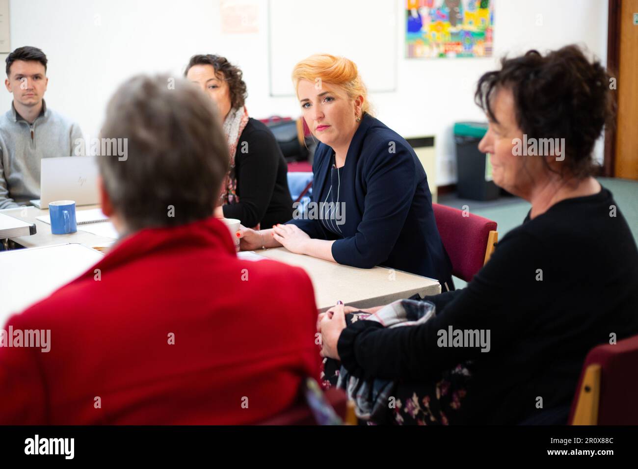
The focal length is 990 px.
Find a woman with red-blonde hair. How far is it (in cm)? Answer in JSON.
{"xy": [357, 182], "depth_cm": 383.9}
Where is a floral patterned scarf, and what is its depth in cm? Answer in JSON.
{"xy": [233, 140], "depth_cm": 457.0}
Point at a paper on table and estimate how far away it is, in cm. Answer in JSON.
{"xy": [101, 229], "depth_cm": 402.7}
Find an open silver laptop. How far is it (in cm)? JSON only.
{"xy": [68, 180], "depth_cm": 434.8}
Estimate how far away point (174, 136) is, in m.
2.416
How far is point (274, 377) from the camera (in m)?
2.512
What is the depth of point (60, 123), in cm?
532.1
